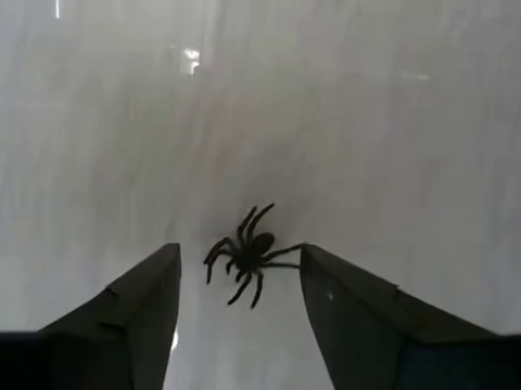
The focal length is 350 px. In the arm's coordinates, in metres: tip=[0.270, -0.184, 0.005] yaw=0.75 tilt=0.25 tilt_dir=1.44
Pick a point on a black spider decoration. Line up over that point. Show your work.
Black spider decoration: at (252, 255)
Where the gripper would land: (234, 250)
Error right in the image ~ 0.006 m
Error up in the image ~ -0.002 m
Image right, in the arm's axes = (cos(yaw), sin(yaw)) = (cos(0.75), sin(0.75)) = (0.732, 0.682)
Image up, in the arm's axes = (-sin(yaw), cos(yaw)) = (-0.682, 0.732)
Move = error right * image right + error up * image up = 0.006 * (0.732, 0.682) + (-0.002) * (-0.682, 0.732) = (0.006, 0.003) m
Goal = tip + move = (0.270, -0.184) + (0.006, 0.003) = (0.276, -0.181) m
Distance to move = sqrt(0.006**2 + 0.003**2) = 0.007 m
Lined up to begin with (within 0.02 m)? 0.007 < 0.02, so yes
